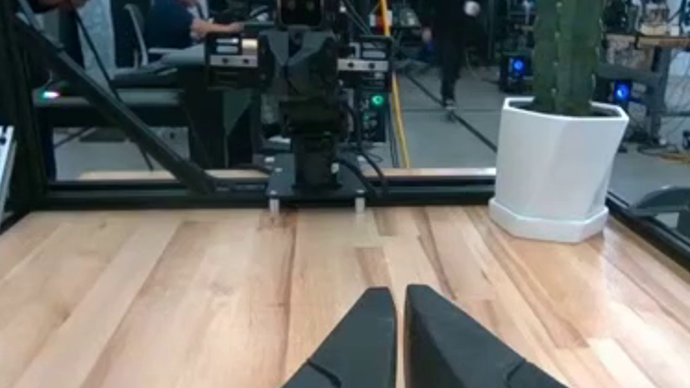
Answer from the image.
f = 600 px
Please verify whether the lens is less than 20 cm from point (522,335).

No.

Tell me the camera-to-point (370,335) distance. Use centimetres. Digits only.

8.1

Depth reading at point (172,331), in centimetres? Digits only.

47.5

